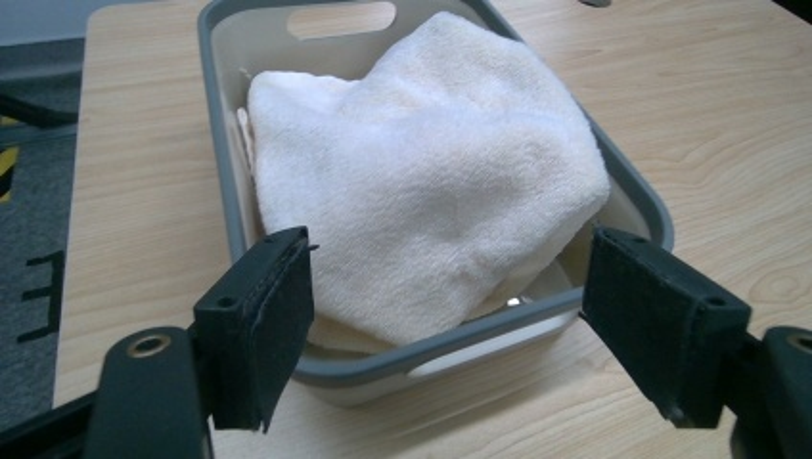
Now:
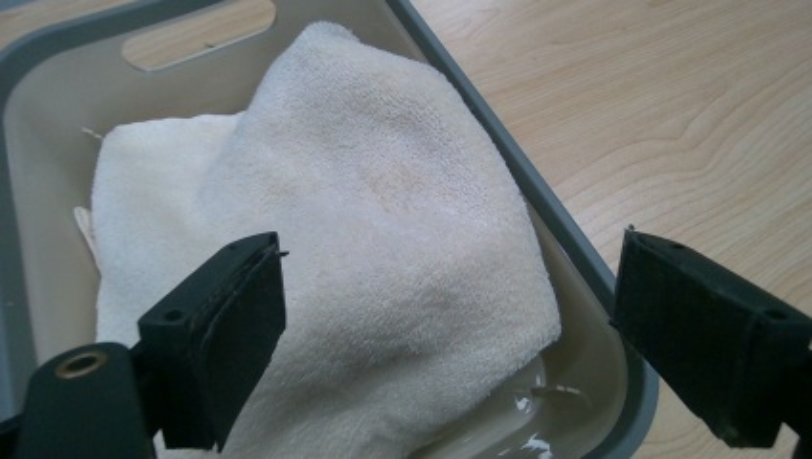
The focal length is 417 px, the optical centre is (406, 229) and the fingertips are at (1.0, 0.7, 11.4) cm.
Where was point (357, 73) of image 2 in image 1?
[474, 38]
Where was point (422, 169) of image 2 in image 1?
[515, 97]
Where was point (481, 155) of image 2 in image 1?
[559, 89]
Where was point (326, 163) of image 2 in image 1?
[444, 92]
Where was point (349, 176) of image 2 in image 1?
[462, 99]
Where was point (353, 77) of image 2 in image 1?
[471, 40]
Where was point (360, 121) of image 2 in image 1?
[473, 68]
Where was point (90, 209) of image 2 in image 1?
[248, 111]
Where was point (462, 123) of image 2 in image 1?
[545, 72]
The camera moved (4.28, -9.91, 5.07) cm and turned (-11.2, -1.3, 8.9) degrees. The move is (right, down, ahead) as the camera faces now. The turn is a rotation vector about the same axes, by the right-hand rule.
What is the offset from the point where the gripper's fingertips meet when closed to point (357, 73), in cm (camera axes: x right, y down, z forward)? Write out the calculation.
In image 1: (474, 38)
Lens distortion: small
With the camera's turn undone = (474, 38) rotated by (11.2, 1.3, -8.9) degrees = (452, -83)
Parallax in y = -83 − 73 = -156 px
Pixels from centre = -83 − 229 = -312 px
Depth = (focal length × move down − pixels from centre × move ahead) / parallax = (417 × (-9.91) − (-312) × 5.07) / (-156) = (-4132.47 − (-1581.84)) / (-156) = -2550.63 / (-156) = 16.4 cm
Right of the camera = (x − centre x) × depth / focal length = (357 − 406) × 16.4 / 417 = -1.9 cm
Down from the camera = (y − centre y) × depth / focal length = (73 − 229) × 16.4 / 417 = -6.1 cm
From the fingertips = (right, down, depth) − fingertips = (-1.9, -6.1, 16.4) − (1.0, 0.7, 11.4) = (-2.9, -6.8, 5.0) cm
Between the fingers? no
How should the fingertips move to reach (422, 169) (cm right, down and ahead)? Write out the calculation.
In image 1: (515, 97)
Lens distortion: small
With the camera's turn undone = (515, 97) rotated by (11.2, 1.3, -8.9) degrees = (505, -19)
Parallax in y = -19 − 169 = -188 px
Pixels from centre = -19 − 229 = -248 px
Depth = (focal length × move down − pixels from centre × move ahead) / parallax = (417 × (-9.91) − (-248) × 5.07) / (-188) = (-4132.47 − (-1257.36)) / (-188) = -2875.11 / (-188) = 15.3 cm
Right of the camera = (x − centre x) × depth / focal length = (422 − 406) × 15.3 / 417 = 0.6 cm
Down from the camera = (y − centre y) × depth / focal length = (169 − 229) × 15.3 / 417 = -2.2 cm
From the fingertips = (right, down, depth) − fingertips = (0.6, -2.2, 15.3) − (1.0, 0.7, 11.4) = (-0.4, -2.9, 3.9) cm
Between the fingers? no
